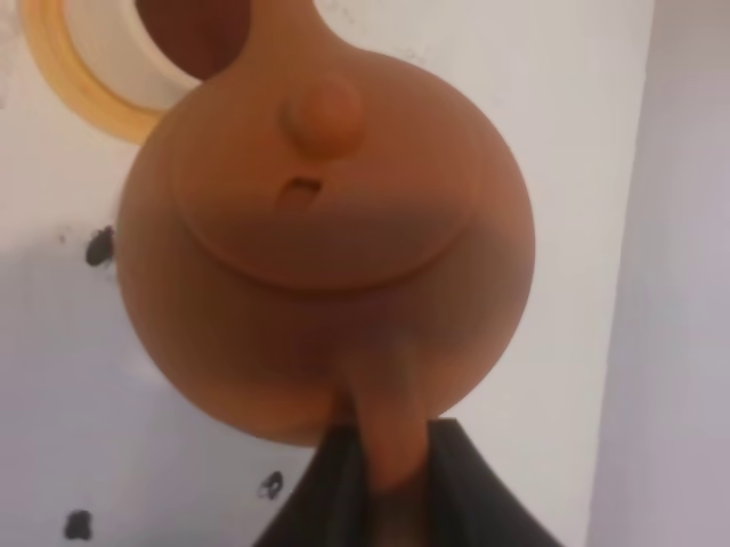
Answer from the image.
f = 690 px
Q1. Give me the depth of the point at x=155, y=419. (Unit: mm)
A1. about 222 millimetres

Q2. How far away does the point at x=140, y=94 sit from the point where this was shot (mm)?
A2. about 190 millimetres

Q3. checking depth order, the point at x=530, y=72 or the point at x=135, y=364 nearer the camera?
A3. the point at x=135, y=364

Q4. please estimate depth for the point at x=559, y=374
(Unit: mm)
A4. about 405 millimetres

